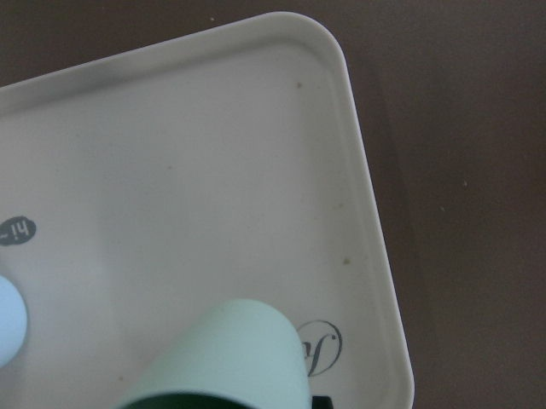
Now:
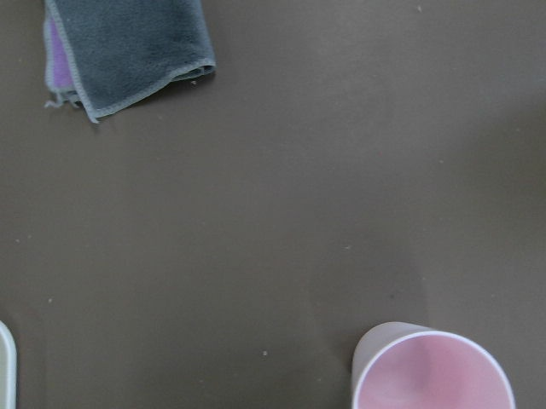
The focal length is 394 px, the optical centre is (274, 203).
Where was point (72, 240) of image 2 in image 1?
out of view
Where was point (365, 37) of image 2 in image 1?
out of view
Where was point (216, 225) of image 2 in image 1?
out of view
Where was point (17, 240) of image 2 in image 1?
out of view
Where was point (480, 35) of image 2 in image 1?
out of view
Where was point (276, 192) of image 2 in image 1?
out of view
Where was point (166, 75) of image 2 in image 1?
out of view
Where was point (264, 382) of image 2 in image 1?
out of view
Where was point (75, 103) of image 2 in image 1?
out of view
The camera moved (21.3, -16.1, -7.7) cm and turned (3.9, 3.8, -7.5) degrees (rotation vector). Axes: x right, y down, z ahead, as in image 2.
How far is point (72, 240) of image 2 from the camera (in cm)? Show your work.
In image 1: out of view, so can't triangulate
Depth ≈ 29.9 cm
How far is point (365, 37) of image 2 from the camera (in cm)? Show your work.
In image 1: out of view, so can't triangulate
Depth ≈ 30.1 cm
